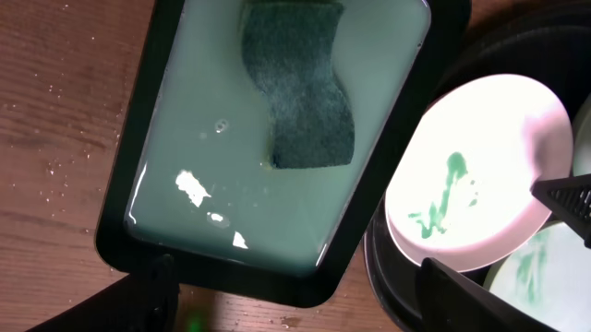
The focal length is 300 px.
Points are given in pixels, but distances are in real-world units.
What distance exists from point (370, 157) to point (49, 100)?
24.4 centimetres

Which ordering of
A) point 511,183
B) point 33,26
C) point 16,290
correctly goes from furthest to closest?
point 511,183 > point 16,290 > point 33,26

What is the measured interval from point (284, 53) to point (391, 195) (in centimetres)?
15.5

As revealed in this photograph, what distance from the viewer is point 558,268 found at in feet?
1.086

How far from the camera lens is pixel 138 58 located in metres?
0.208

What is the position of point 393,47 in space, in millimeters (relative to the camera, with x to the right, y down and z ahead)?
(74, -92, 231)

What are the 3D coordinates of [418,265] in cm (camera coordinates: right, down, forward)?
(11.6, 9.5, 28.7)

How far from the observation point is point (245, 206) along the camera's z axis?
0.826ft

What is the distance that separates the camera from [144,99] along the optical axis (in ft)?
0.701

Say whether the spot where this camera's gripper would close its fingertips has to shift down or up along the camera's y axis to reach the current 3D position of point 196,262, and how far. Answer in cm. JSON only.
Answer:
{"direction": "down", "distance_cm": 4.7}

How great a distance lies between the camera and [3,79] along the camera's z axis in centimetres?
19.8

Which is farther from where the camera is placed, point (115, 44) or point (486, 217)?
point (486, 217)

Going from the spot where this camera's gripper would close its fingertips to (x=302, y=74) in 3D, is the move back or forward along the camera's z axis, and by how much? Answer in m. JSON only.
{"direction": "forward", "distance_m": 0.108}

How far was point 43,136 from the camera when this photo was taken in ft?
0.698

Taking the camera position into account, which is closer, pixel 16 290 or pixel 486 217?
pixel 16 290

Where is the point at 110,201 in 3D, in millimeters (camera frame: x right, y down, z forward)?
(-146, 27, 231)

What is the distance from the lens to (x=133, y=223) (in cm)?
24.0

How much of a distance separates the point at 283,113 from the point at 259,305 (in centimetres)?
19.4

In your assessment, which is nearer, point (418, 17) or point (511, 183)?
point (418, 17)

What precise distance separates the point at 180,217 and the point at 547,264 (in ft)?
1.264

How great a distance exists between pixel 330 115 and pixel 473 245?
0.692ft

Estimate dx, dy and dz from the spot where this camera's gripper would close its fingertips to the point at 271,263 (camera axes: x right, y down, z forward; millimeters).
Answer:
(-23, 55, 178)

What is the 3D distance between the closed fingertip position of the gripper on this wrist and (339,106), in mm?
148

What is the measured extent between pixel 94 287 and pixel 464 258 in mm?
346

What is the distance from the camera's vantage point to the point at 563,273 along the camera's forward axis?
1.097 ft

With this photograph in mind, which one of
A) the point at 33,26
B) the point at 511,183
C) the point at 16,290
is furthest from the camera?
the point at 511,183

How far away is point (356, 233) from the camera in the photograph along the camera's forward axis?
0.265 meters
